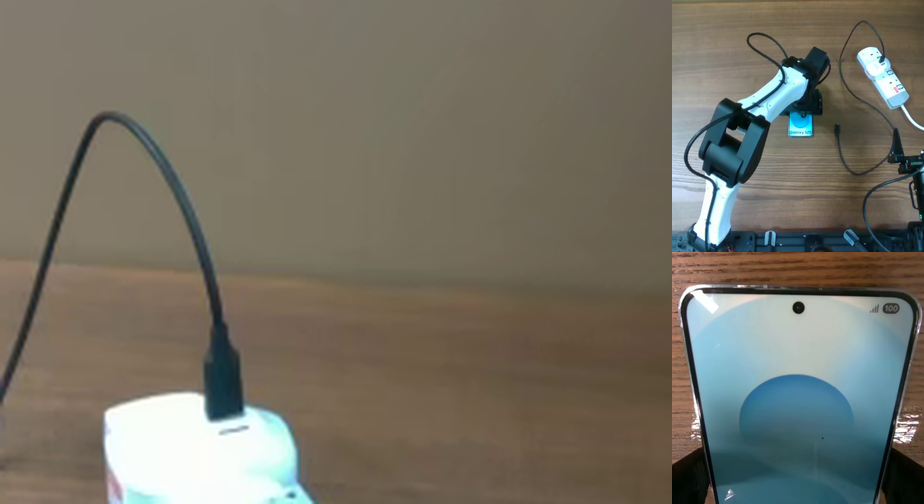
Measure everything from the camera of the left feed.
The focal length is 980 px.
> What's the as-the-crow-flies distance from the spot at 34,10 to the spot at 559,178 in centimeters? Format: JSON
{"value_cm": 34.4}
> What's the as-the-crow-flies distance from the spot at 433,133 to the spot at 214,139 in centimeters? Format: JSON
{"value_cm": 13.9}
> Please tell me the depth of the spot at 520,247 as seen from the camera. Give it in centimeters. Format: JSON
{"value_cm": 65.3}
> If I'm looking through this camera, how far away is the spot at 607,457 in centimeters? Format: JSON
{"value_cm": 47.0}
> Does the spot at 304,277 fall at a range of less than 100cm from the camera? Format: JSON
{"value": true}
